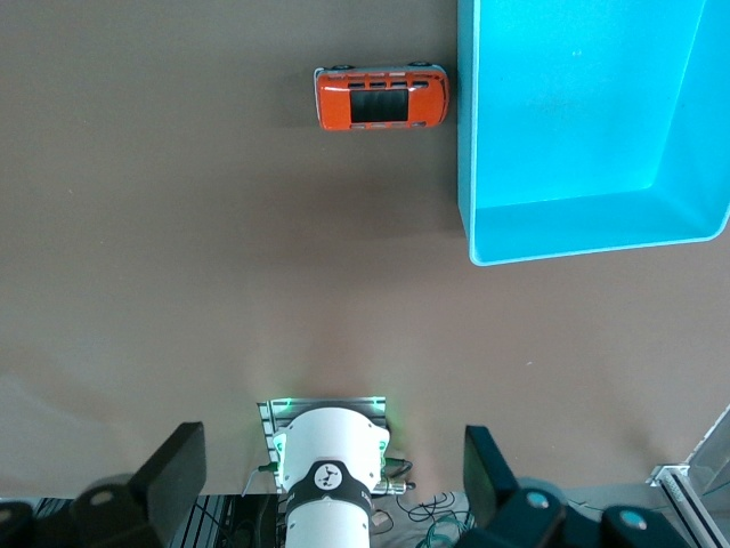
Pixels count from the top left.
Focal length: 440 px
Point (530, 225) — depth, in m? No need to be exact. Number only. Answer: 0.46
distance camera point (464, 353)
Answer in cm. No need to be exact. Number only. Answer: 64
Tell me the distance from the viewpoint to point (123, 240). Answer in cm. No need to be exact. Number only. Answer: 51
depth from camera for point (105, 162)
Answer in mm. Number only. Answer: 457
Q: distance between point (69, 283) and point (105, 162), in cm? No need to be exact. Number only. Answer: 18
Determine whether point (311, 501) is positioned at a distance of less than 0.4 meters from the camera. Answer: No
